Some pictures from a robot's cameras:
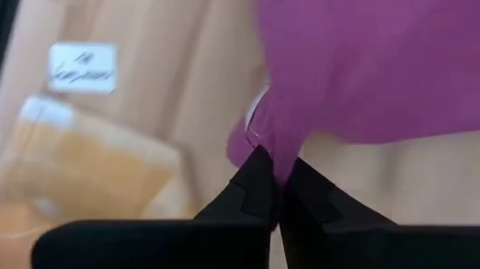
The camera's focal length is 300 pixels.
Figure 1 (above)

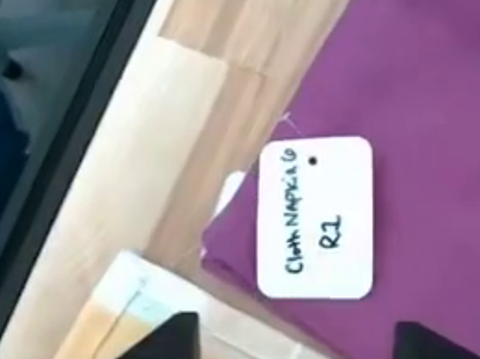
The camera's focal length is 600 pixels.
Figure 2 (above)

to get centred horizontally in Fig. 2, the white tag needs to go left.
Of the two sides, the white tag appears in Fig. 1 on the left.
